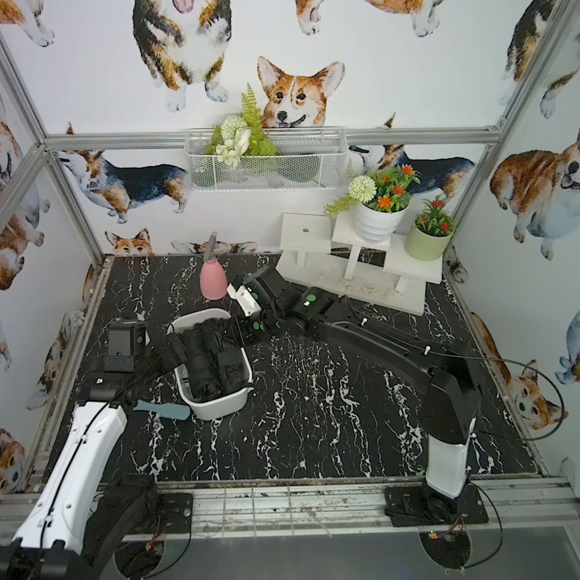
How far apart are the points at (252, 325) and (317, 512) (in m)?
0.425
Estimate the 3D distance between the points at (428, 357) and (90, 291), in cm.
107.0
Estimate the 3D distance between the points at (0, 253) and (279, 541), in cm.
85.0
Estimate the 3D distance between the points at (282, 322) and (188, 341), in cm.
31.3
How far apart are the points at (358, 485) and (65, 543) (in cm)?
61.5
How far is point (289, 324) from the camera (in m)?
0.595
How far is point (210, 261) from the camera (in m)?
1.028
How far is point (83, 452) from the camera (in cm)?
46.8
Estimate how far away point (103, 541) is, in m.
0.510
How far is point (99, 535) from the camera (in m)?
0.514
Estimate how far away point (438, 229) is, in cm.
91.4
